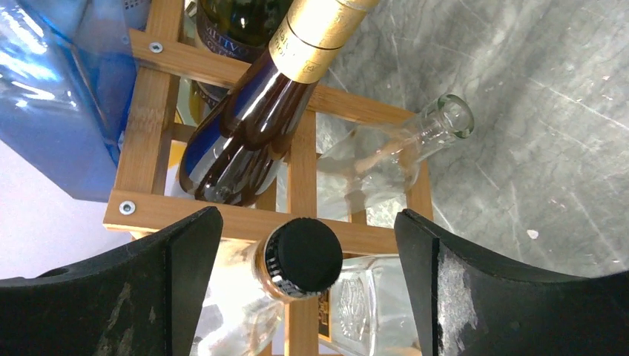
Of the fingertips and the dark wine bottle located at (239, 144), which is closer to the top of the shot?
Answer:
The dark wine bottle located at (239, 144) is closer to the top edge than the fingertips.
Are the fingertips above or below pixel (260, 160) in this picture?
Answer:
In the picture, the fingertips are below pixel (260, 160).
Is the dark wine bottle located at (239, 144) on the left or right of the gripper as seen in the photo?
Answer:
Left, I think.
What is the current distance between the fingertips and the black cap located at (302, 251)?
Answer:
I estimate 3.6 centimeters.
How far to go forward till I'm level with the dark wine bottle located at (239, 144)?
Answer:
Looks like 6.8 centimeters.
